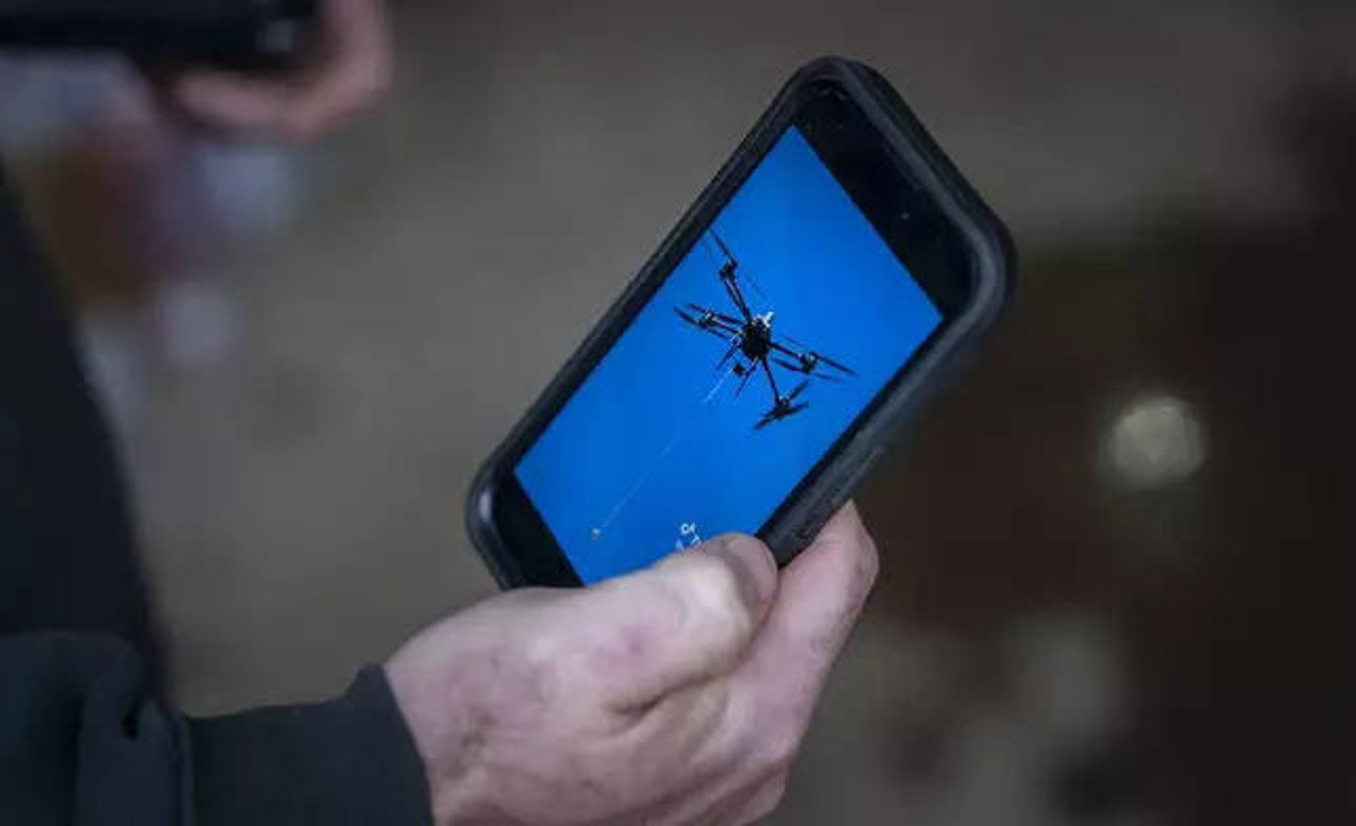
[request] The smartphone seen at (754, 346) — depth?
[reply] about 0.561 m
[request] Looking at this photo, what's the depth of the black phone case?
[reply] about 0.525 m
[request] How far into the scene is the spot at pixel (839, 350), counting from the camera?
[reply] about 0.542 m
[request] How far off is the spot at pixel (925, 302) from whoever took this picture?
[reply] about 0.524 m
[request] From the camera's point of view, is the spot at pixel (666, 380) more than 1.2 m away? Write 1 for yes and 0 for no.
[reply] 0
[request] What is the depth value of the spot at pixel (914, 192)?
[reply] about 0.530 m
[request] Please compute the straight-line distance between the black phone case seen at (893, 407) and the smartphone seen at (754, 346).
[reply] about 0.050 m
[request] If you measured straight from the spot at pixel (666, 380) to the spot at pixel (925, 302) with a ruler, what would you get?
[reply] about 0.084 m
